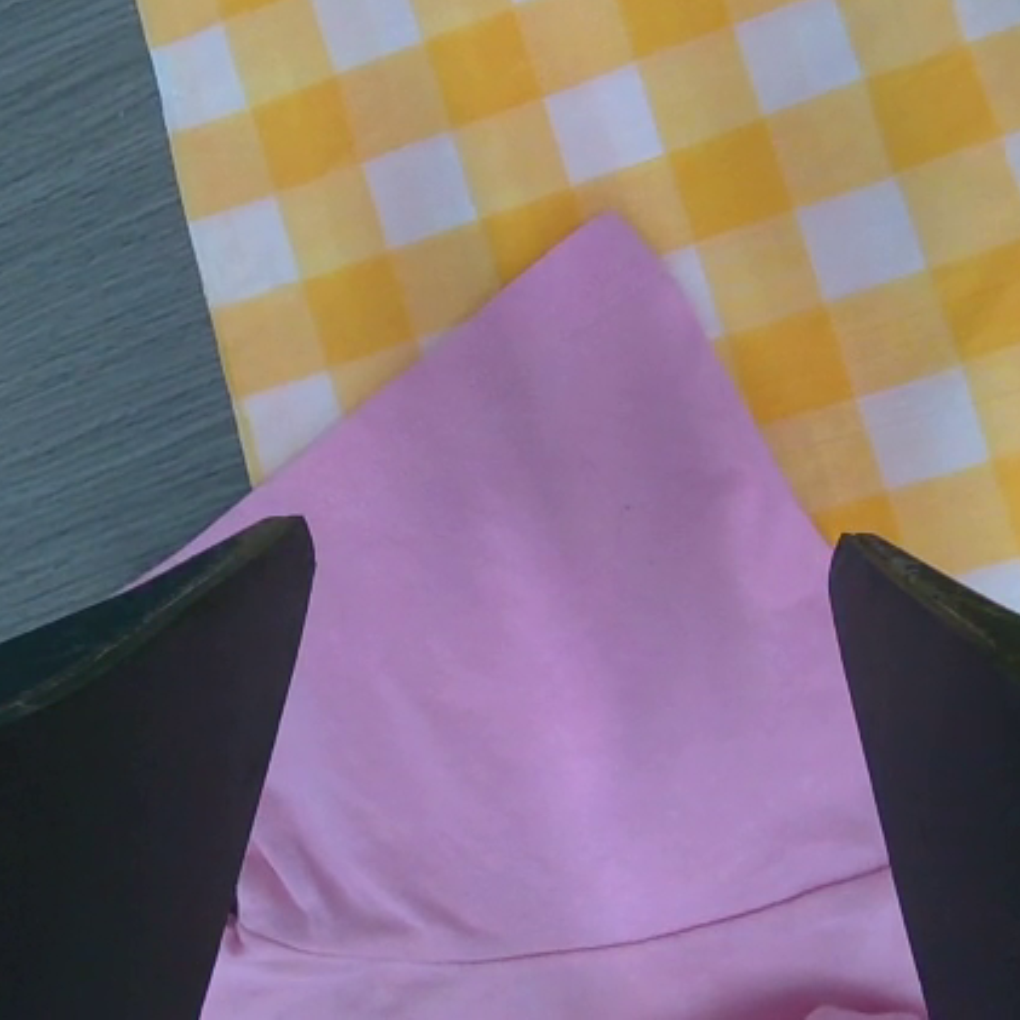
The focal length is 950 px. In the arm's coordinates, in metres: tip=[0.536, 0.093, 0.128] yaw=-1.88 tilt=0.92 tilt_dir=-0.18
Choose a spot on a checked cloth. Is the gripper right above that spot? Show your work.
Checked cloth: at (604, 52)
Spot straight below the gripper: (635, 521)
Gap right in the image ≈ -0.009 m
Gap up in the image ≈ 0.122 m
Image right, in the arm's axes = (cos(yaw), sin(yaw)) = (cos(-1.88), sin(-1.88)) = (-0.304, -0.953)
Image up, in the arm's axes = (-sin(yaw), cos(yaw)) = (0.953, -0.304)
Move = gap right × image right + gap up × image up = -0.009 × (-0.304, -0.953) + 0.122 × (0.953, -0.304) = (0.119, -0.029) m
Goal = tip + move = (0.536, 0.093) + (0.119, -0.029) = (0.655, 0.064) m
Distance to move = √(0.119² + (-0.029)²) = 0.122 m
Lined up (within 0.02 m)? 0.122 ≥ 0.02, so no
